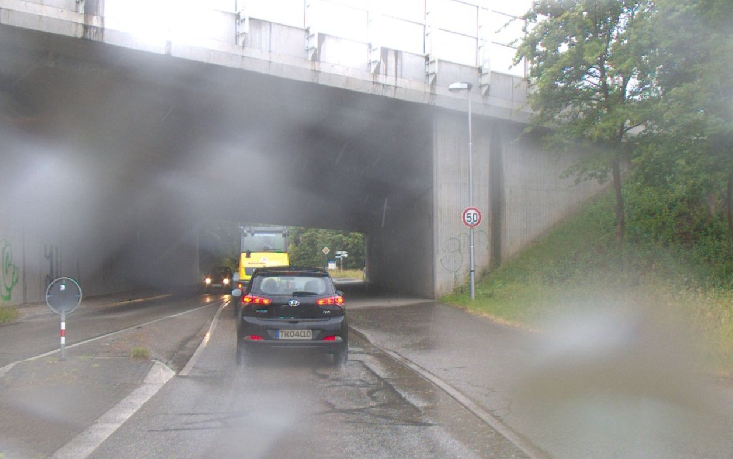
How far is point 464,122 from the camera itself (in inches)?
1392

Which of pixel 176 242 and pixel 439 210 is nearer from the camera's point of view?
pixel 439 210

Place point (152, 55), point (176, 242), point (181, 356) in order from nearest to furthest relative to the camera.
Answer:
point (181, 356)
point (152, 55)
point (176, 242)

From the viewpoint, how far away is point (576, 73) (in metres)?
31.4

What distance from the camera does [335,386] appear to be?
1362 cm

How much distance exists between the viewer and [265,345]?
13583 millimetres

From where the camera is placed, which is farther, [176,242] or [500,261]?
[176,242]

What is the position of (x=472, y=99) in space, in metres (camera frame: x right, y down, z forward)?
(3.82, -4.47, 34.55)

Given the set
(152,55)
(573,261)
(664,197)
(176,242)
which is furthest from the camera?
(176,242)

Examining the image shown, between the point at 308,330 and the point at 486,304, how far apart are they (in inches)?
496

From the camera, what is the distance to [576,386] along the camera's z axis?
11.5 meters

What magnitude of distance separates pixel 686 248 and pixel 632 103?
4929mm

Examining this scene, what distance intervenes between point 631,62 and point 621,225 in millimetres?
6394

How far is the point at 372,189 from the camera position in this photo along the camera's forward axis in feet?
203

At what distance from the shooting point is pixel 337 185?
60.0m

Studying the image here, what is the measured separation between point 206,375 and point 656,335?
7.59 meters

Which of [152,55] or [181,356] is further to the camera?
[152,55]

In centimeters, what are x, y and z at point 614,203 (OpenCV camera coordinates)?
(934, -91, 3613)

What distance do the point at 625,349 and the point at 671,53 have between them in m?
15.2

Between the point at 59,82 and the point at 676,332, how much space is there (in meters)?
20.8

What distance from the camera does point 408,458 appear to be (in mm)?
7511

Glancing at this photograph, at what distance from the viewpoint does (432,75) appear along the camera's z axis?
3313 centimetres

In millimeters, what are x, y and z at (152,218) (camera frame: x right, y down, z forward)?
(-12469, -577, 54490)
